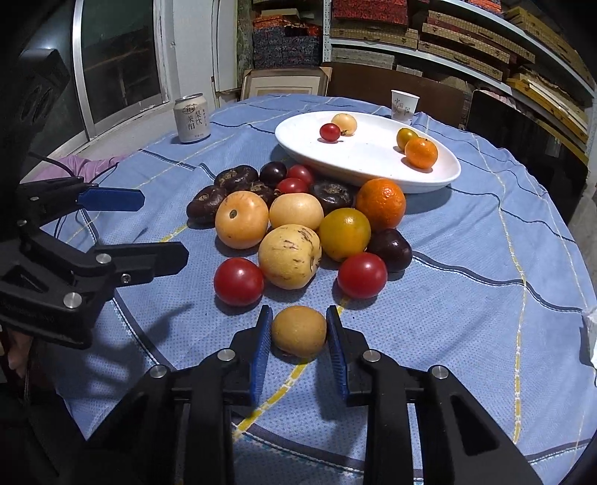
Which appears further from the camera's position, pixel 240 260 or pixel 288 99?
pixel 288 99

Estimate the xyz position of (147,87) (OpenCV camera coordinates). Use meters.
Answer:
(-0.917, -0.998, 0.867)

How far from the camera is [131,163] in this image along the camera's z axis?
31.5 centimetres

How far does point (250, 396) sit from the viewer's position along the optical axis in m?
0.064

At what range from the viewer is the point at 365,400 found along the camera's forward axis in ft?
0.212

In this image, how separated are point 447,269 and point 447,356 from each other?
7.9 cm

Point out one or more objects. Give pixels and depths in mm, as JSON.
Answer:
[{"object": "small tan round fruit", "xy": [299, 330], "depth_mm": 107}]

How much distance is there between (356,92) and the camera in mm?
1109

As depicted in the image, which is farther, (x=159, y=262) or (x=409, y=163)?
(x=409, y=163)

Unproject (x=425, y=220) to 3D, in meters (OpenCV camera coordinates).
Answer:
(0.125, -0.033, 0.203)

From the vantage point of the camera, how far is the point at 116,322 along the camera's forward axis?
0.121 meters

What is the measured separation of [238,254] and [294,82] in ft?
4.911

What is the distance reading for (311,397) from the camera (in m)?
0.102

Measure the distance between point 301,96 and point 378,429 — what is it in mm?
799

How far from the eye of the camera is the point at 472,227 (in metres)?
0.199

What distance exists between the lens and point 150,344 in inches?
4.52

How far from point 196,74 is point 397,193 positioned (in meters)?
1.580

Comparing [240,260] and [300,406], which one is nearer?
[300,406]
